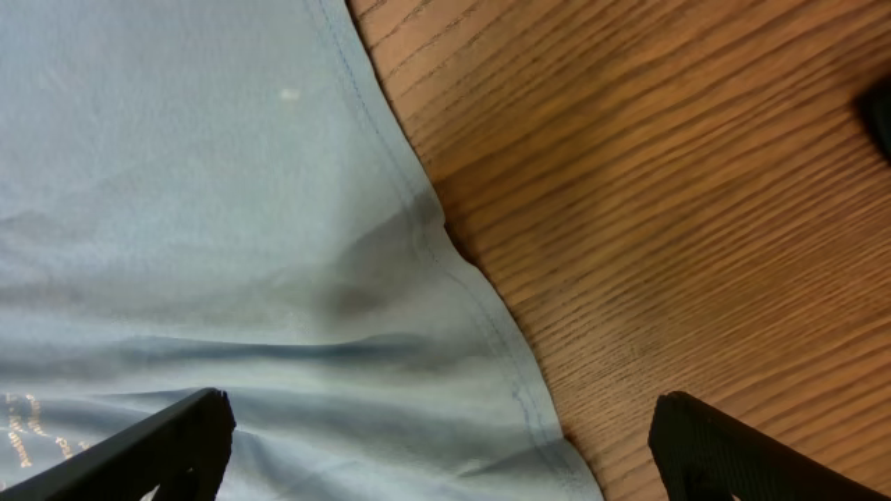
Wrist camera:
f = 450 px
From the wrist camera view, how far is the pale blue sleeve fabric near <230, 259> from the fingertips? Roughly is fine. About 149 mm straight-line.
